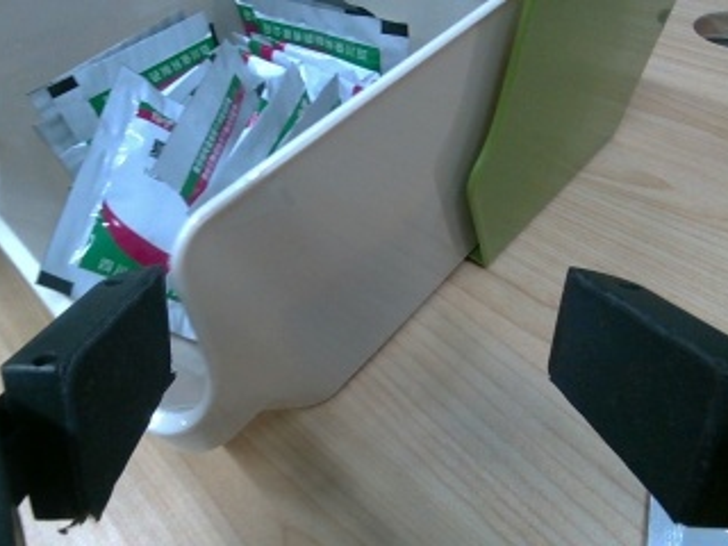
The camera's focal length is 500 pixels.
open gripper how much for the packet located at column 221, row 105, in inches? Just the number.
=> 0.7
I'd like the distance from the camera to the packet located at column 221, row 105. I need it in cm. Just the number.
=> 16.3
